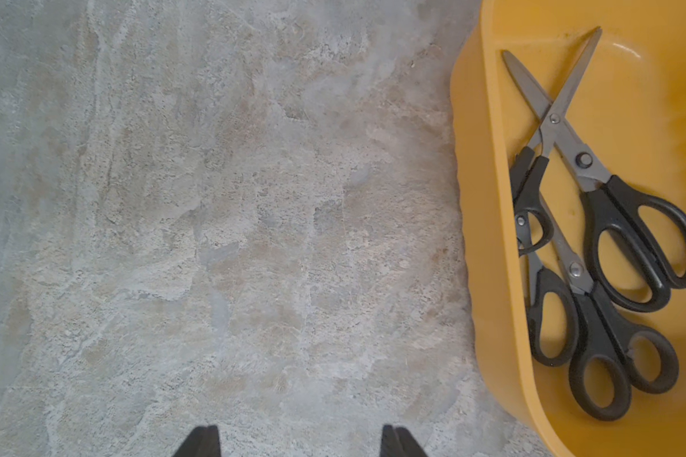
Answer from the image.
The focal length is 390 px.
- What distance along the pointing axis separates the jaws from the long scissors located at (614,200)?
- 5.9 inches
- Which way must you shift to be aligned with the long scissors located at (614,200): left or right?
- Right
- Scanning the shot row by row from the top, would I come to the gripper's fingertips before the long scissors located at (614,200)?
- No
